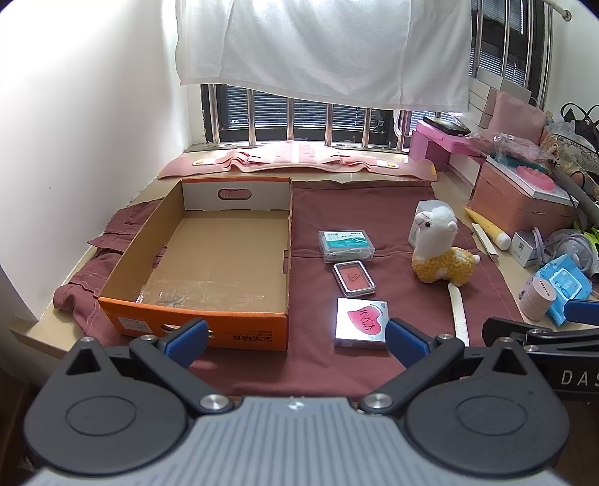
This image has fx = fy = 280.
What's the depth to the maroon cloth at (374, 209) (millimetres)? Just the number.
585
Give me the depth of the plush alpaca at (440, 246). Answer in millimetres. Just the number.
368
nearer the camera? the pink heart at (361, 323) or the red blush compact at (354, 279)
pink heart
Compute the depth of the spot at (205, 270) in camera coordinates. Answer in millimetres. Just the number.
421
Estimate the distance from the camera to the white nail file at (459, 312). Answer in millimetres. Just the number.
345
